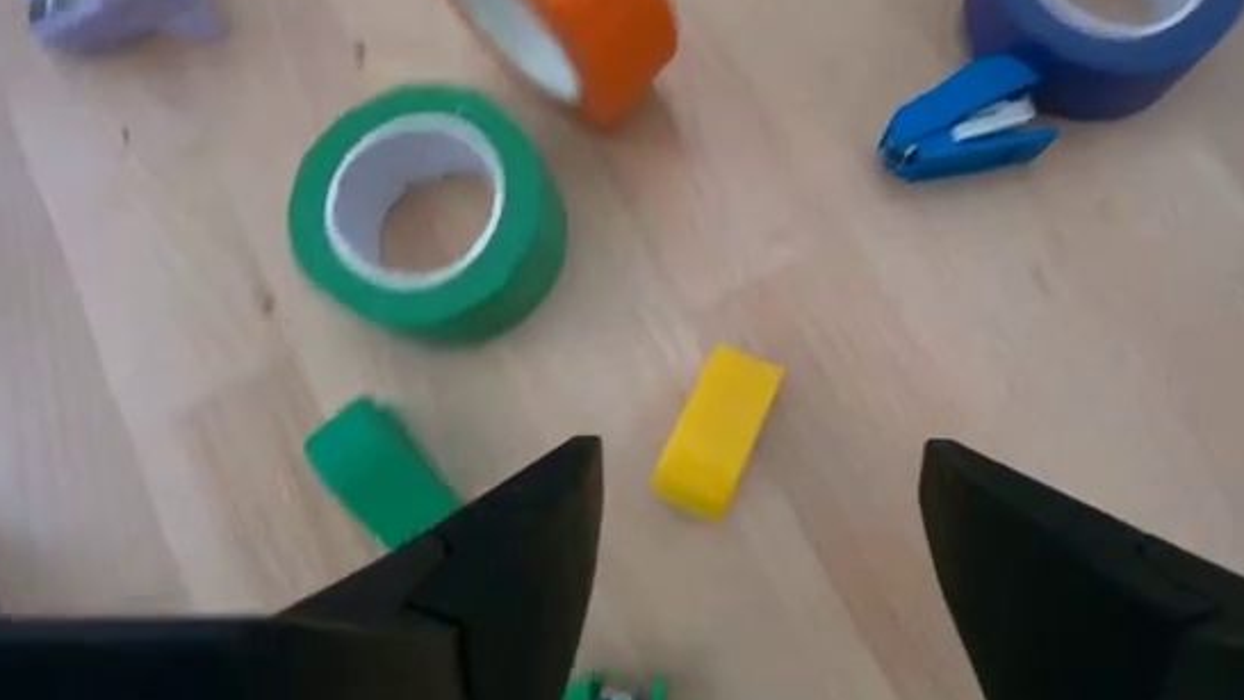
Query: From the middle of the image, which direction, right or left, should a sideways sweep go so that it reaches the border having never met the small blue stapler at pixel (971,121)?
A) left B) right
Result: A
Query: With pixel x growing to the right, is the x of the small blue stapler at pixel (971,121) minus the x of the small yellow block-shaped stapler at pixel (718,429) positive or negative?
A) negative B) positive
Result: B
